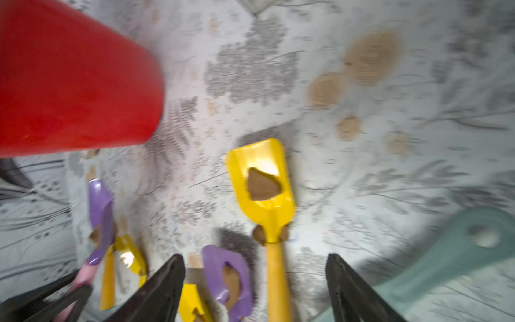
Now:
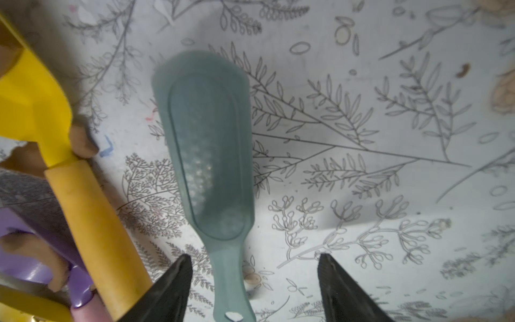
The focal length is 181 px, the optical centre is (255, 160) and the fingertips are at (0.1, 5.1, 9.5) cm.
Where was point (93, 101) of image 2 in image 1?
[297, 216]
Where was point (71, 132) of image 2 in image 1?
[283, 228]
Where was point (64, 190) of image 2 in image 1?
[272, 257]
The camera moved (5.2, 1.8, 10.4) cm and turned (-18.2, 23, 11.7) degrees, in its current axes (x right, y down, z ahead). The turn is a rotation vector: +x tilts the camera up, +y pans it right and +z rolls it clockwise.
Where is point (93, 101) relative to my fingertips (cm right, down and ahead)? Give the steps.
Match in image 1: (297, 216)
Lens distortion: small
Corrected for the turn = (297, 216) rotated by (18.2, -23, -11.7) degrees = (227, 154)
Parallax in x = 227 - 93 = 134 px
Pixels from centre = 227 - 255 = -28 px
Depth = (focal length * move right - pixels from centre * move ahead) / parallax = (181 * 5.2 - (-28) * 10.4) / 134 = (941.2 - (-291.2)) / 134 = 1232.4 / 134 = 9.2 cm
Right of the camera ≈ -8.3 cm
Down from the camera ≈ -2.8 cm
Offset = (right, down, depth) - fingertips = (-8.3, -2.8, 9.2) - (0.1, 5.1, 9.5) = (-8.4, -7.9, -0.3) cm
Between the fingers? no
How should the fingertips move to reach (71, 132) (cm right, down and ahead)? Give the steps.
Match in image 1: (283, 228)
Lens distortion: small
Corrected for the turn = (283, 228) rotated by (18.2, -23, -11.7) degrees = (217, 168)
Parallax in x = 217 - 71 = 146 px
Pixels from centre = 217 - 255 = -38 px
Depth = (focal length * move right - pixels from centre * move ahead) / parallax = (181 * 5.2 - (-38) * 10.4) / 146 = (941.2 - (-395.2)) / 146 = 1336.4 / 146 = 9.2 cm
Right of the camera = (x - centre x) * depth / focal length = (71 - 255) * 9.2 / 181 = -9.4 cm
Down from the camera = (y - centre y) * depth / focal length = (132 - 160) * 9.2 / 181 = -1.4 cm
Offset = (right, down, depth) - fingertips = (-9.4, -1.4, 9.2) - (0.1, 5.1, 9.5) = (-9.5, -6.5, -0.3) cm
Between the fingers? no
